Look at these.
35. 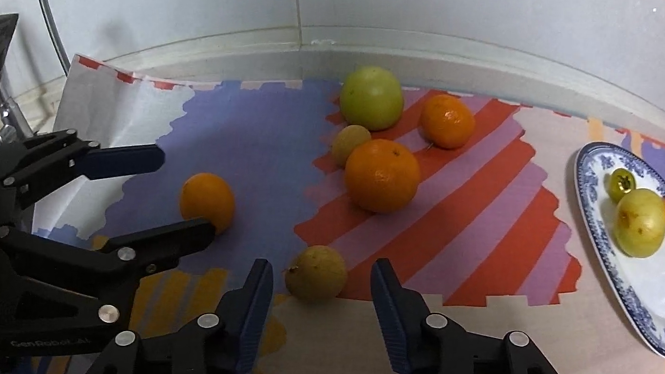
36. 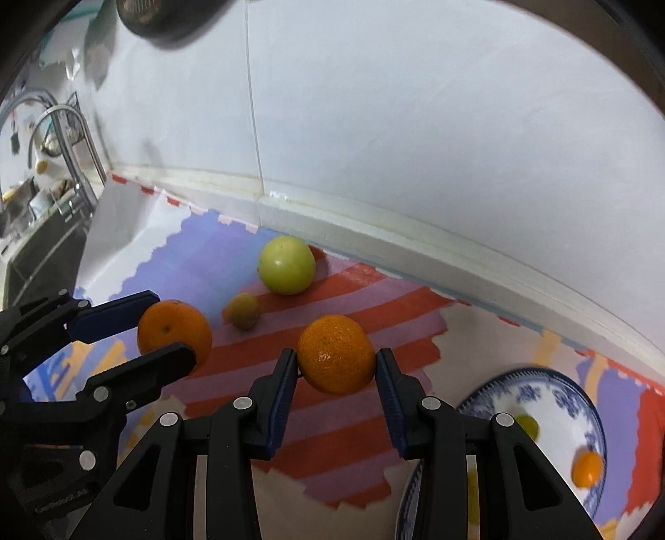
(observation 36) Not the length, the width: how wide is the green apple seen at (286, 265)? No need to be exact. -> Edge to edge, the green apple seen at (286, 265) spans 5 cm.
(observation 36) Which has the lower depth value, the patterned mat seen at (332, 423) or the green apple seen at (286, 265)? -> Of the patterned mat seen at (332, 423) and the green apple seen at (286, 265), the lower depth value goes to the patterned mat.
